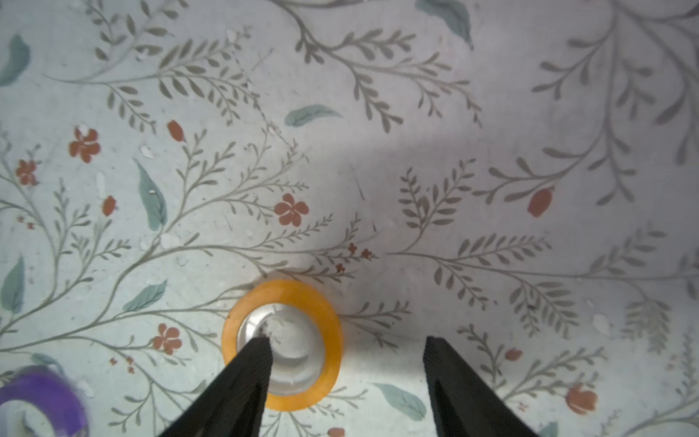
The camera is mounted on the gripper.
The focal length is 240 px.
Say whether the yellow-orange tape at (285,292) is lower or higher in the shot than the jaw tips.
higher
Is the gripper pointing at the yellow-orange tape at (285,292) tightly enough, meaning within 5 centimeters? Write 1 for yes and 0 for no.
1
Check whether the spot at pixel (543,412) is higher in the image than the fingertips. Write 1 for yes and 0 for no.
0
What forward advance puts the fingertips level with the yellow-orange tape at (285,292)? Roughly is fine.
2 centimeters
